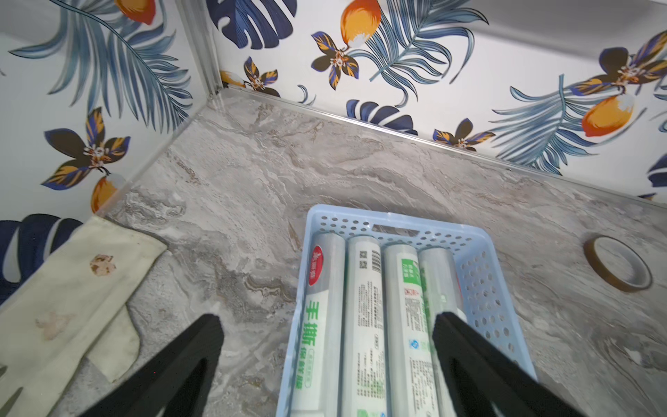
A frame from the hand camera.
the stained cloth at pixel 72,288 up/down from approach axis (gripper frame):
down: 14.8 cm
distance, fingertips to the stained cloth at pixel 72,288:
39.4 cm
